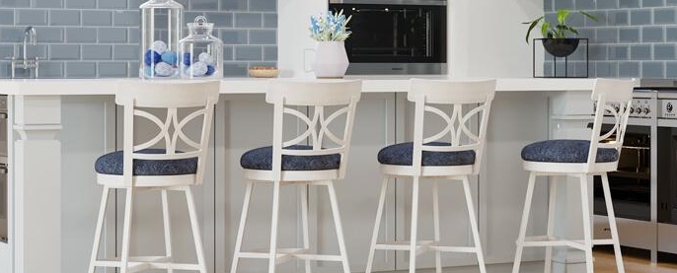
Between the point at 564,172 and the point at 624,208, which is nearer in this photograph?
the point at 564,172

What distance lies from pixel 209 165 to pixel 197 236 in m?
0.65

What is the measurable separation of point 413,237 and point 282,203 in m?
0.68

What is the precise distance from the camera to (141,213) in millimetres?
4733

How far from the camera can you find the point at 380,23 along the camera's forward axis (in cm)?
679

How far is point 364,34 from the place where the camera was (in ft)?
22.2

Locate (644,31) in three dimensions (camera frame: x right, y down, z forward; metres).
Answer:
(1.69, -0.58, 6.80)

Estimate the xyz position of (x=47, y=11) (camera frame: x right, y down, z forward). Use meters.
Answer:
(-1.54, -0.67, 6.50)

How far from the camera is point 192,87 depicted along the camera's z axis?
4108 millimetres

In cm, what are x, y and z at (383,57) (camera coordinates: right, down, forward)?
(25, -44, 683)

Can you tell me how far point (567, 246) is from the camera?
208 inches

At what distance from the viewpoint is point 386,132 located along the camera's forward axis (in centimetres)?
514

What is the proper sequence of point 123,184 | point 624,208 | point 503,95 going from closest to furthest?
point 123,184
point 503,95
point 624,208

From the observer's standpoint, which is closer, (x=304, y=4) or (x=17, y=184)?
(x=17, y=184)

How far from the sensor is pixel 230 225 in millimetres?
4881

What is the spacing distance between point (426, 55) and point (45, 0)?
6.96 feet

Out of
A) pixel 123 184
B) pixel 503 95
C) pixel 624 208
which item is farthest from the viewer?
pixel 624 208

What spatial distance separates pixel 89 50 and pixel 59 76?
22 centimetres

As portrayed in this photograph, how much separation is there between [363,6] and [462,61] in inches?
27.4

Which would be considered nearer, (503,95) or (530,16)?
(503,95)

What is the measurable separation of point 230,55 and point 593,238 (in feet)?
7.41

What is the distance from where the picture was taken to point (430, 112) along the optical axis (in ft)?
17.3

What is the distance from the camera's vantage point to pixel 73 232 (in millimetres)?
4636
